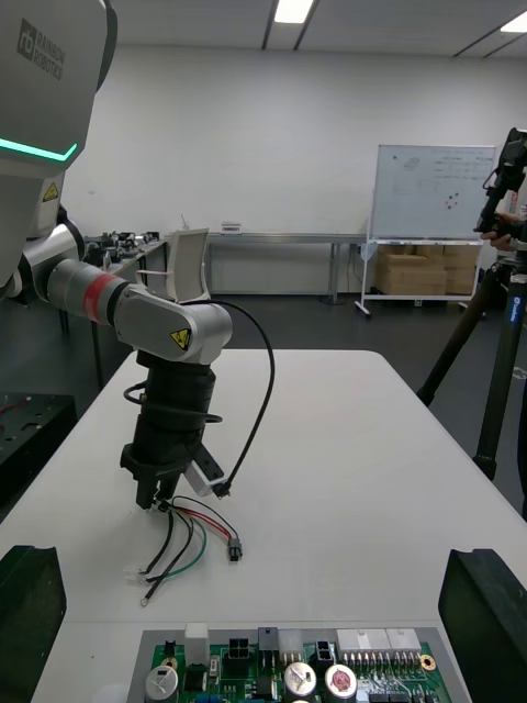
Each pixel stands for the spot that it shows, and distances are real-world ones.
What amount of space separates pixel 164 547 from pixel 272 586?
0.467 ft

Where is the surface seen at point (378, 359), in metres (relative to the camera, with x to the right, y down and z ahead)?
(0.340, 0.020, 1.218)

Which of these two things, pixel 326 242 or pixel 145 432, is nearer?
pixel 145 432

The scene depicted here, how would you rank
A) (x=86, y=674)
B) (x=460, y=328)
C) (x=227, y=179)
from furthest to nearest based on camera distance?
(x=227, y=179)
(x=460, y=328)
(x=86, y=674)

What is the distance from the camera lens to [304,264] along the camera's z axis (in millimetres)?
5158

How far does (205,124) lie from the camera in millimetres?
4670

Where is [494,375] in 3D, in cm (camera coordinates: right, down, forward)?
(54.1, 5.1, 97.8)

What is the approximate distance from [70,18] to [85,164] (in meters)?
5.18

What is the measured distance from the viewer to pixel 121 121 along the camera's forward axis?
4.65 metres

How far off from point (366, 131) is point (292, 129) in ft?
2.67

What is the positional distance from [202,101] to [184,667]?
5.26 meters

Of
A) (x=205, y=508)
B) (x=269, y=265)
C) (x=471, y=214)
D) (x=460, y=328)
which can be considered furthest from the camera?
(x=269, y=265)

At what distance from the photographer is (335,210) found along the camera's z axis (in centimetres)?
495.0

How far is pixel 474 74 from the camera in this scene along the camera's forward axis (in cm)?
457.7

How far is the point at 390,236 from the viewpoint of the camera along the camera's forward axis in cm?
456.0

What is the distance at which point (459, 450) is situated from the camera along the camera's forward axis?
29.95 inches

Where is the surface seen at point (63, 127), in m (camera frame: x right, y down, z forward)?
(-0.140, -0.162, 0.308)

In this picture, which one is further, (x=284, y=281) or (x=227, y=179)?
(x=284, y=281)

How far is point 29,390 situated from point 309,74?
4198 mm

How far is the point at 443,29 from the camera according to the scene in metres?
4.03

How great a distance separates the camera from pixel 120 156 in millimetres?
4746

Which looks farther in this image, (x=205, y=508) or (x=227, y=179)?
(x=227, y=179)

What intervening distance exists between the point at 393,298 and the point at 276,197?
1.75 meters
